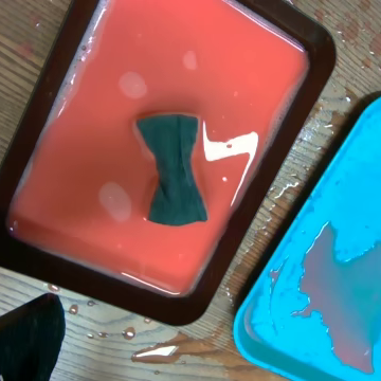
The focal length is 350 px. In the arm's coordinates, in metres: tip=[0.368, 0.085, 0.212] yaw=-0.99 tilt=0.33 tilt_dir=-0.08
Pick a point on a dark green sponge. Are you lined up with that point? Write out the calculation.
Dark green sponge: pixel (174, 169)
Where the gripper would land: (181, 187)
Gap right in the picture ≈ -0.005 m
Gap up in the picture ≈ 0.015 m
Picture right, in the arm's axes = (cos(yaw), sin(yaw)) = (cos(-0.99), sin(-0.99)) = (0.549, -0.836)
Picture up, in the arm's axes = (-sin(yaw), cos(yaw)) = (0.836, 0.549)
Move = gap right · picture right + gap up · picture up = -0.005 · (0.549, -0.836) + 0.015 · (0.836, 0.549) = (0.010, 0.012) m
Goal = tip + move = (0.368, 0.085) + (0.010, 0.012) = (0.378, 0.097) m
Distance to move = √(0.010² + 0.012²) = 0.016 m
Lined up (within 0.02 m)? 0.016 < 0.02, so yes
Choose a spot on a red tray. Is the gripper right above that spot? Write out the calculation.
Red tray: pixel (17, 159)
Where the gripper would land: (181, 187)
Gap right in the picture ≈ -0.121 m
Gap up in the picture ≈ 0.024 m
Picture right, in the arm's axes = (cos(yaw), sin(yaw)) = (cos(-0.99), sin(-0.99)) = (0.549, -0.836)
Picture up, in the arm's axes = (-sin(yaw), cos(yaw)) = (0.836, 0.549)
Move = gap right · picture right + gap up · picture up = -0.121 · (0.549, -0.836) + 0.024 · (0.836, 0.549) = (-0.046, 0.114) m
Goal = tip + move = (0.368, 0.085) + (-0.046, 0.114) = (0.322, 0.199) m
Distance to move = √((-0.046)² + 0.114²) = 0.123 m
Lined up (within 0.02 m)? 0.123 ≥ 0.02, so no
